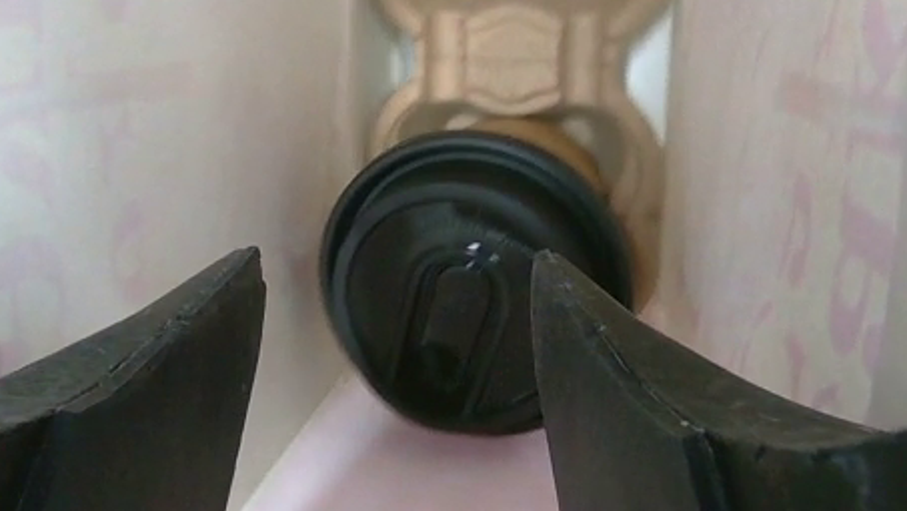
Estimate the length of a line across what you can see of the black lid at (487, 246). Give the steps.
Physical size ≈ 7.4 cm
Edges: (378, 394), (553, 157)
Size in pixels = √((553 − 378)² + (394 − 157)²) = 295 px
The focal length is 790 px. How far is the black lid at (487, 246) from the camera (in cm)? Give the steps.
Depth = focal length × physical size / size in pixels = 790 × 7.4 / 295 = 19.8 cm
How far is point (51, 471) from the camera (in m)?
0.067
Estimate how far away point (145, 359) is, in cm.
9.1
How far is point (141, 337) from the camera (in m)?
0.099
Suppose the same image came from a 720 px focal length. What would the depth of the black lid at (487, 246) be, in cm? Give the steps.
Depth = focal length × physical size / size in pixels = 720 × 7.4 / 295 = 18.1 cm
